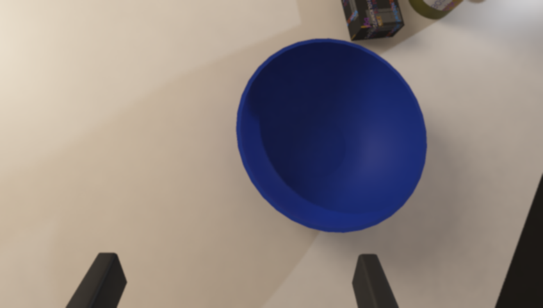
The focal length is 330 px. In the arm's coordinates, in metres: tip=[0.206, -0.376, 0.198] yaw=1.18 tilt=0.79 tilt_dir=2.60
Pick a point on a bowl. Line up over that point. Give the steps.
Bowl: at (331, 135)
Going straight down, the gripper lands at: (226, 244)
Gap right in the picture ≈ 0.087 m
Gap up in the picture ≈ 0.092 m
Picture right, in the arm's axes = (cos(yaw), sin(yaw)) = (cos(1.18), sin(1.18)) = (0.381, 0.925)
Picture up, in the arm's axes = (-sin(yaw), cos(yaw)) = (-0.925, 0.381)
Move = gap right × picture right + gap up × picture up = 0.087 × (0.381, 0.925) + 0.092 × (-0.925, 0.381) = (-0.052, 0.116) m
Target = tip + move = (0.206, -0.376) + (-0.052, 0.116) = (0.154, -0.260) m
Distance to move = √((-0.052)² + 0.116²) = 0.127 m
Lined up before the move (within 0.02 m)? 0.127 ≥ 0.02, so no
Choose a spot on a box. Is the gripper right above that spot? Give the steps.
Box: at (372, 19)
Going straight down, the gripper lands at: (226, 244)
Gap right in the picture ≈ 0.121 m
Gap up in the picture ≈ 0.197 m
Picture right, in the arm's axes = (cos(yaw), sin(yaw)) = (cos(1.18), sin(1.18)) = (0.381, 0.925)
Picture up, in the arm's axes = (-sin(yaw), cos(yaw)) = (-0.925, 0.381)
Move = gap right × picture right + gap up × picture up = 0.121 × (0.381, 0.925) + 0.197 × (-0.925, 0.381) = (-0.136, 0.187) m
Target = tip + move = (0.206, -0.376) + (-0.136, 0.187) = (0.070, -0.189) m
Distance to move = √((-0.136)² + 0.187²) = 0.231 m
Lined up (within 0.02 m)? 0.231 ≥ 0.02, so no
